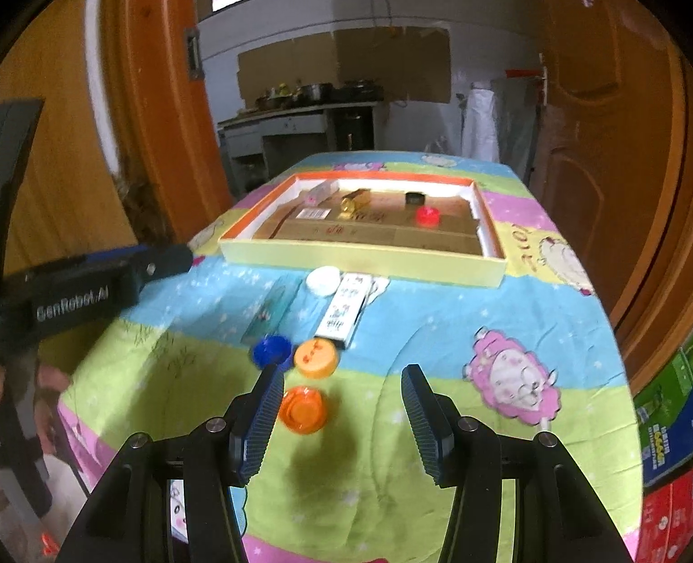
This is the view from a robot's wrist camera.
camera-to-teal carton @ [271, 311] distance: 24 cm
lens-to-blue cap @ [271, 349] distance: 20 cm
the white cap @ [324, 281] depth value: 25 cm
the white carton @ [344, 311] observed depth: 22 cm
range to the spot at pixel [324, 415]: 16 cm
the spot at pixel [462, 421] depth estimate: 7 cm
